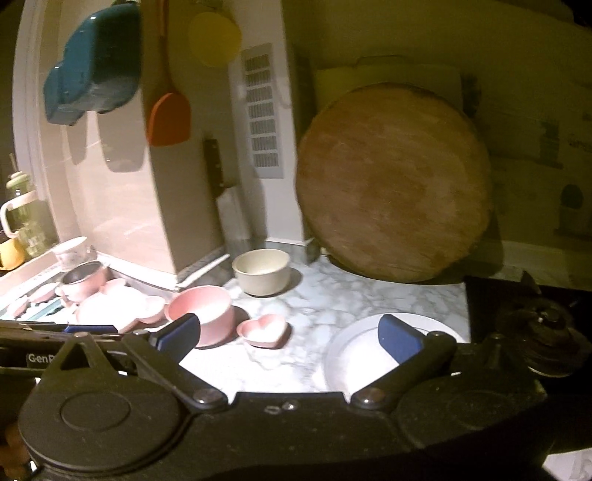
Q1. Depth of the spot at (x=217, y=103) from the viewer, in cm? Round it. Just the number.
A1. 50

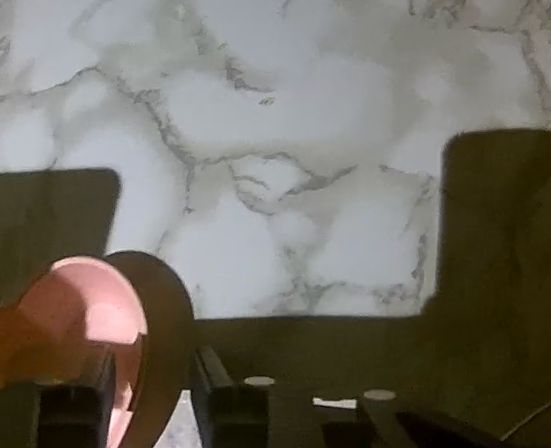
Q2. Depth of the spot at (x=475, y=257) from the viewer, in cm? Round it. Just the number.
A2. 17

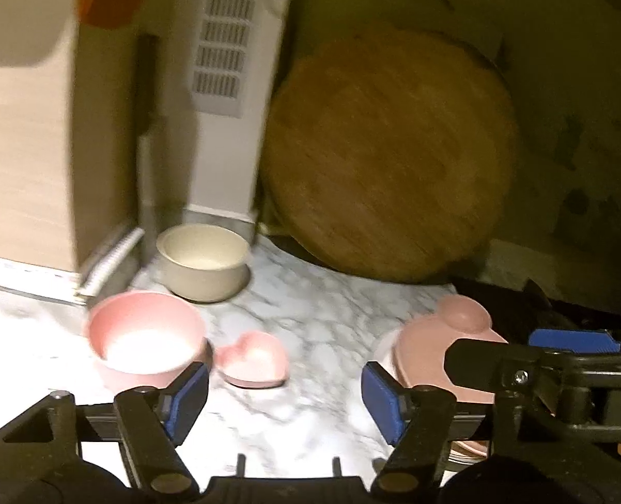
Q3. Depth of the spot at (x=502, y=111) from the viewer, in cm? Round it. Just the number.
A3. 46

